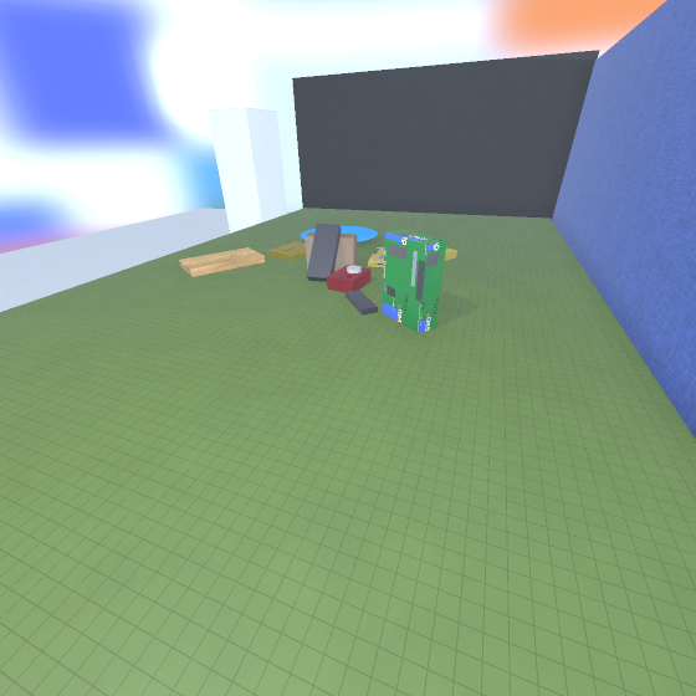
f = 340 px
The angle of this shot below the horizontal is 31 deg.
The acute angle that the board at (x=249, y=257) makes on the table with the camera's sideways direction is 37 deg.
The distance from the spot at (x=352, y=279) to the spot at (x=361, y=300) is 3 in.
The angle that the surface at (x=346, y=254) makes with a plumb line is 0 deg.
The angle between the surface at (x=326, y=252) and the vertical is 43 deg.
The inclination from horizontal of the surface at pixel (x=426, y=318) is 90 deg.
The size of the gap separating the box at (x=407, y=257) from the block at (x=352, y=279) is 4 in.
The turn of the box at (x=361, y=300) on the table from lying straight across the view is 70 deg.
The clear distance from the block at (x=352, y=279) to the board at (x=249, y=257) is 10 in.
